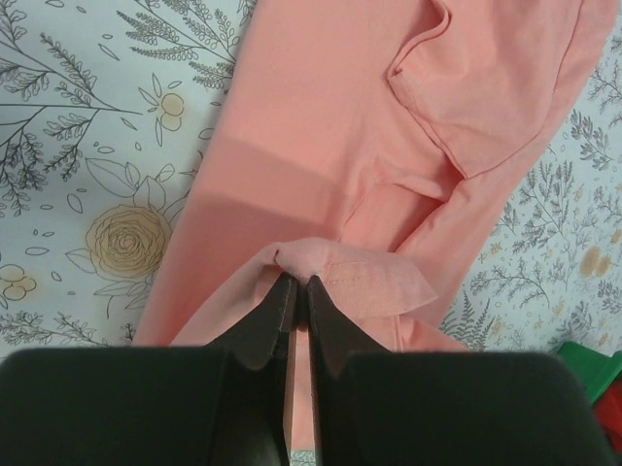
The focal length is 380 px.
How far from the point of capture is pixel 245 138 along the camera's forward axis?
0.20 m

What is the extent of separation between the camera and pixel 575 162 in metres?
0.37

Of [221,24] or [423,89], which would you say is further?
[423,89]

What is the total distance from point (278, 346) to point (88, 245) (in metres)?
0.14

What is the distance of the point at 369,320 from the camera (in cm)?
17.1

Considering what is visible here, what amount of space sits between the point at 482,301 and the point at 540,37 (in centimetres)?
22.4

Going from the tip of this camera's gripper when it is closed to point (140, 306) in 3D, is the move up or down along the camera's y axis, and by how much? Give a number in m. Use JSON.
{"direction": "down", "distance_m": 0.020}

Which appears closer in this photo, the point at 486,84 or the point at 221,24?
the point at 221,24

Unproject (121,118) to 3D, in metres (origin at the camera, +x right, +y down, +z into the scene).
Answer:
(-0.084, -0.054, 0.175)

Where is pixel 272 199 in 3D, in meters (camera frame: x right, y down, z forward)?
(-0.017, -0.021, 0.215)

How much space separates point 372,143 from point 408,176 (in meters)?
0.03

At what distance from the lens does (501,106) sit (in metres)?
0.26

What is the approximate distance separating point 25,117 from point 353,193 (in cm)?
17.2

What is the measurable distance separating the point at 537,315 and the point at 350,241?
0.965 feet

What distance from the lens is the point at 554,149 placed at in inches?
13.55

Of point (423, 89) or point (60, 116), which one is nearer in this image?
point (60, 116)

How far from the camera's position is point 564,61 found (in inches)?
10.71

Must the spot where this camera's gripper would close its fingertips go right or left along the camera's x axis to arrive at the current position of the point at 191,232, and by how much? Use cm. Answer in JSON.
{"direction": "left", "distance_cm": 5.7}

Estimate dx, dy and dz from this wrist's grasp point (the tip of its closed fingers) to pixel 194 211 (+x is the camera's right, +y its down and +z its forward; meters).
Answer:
(-0.054, -0.031, 0.046)

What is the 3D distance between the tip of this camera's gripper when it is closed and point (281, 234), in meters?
0.08

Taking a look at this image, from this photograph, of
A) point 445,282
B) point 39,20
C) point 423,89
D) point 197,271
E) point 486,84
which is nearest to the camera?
point 39,20

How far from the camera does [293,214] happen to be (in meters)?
0.22

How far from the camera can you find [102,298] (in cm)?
19.4

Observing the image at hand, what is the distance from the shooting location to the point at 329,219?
0.777ft

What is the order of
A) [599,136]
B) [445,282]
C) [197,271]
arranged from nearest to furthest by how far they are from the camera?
[197,271]
[445,282]
[599,136]

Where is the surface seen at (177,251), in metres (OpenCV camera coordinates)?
(-0.065, 0.008, 0.197)

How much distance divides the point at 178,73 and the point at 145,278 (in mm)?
105
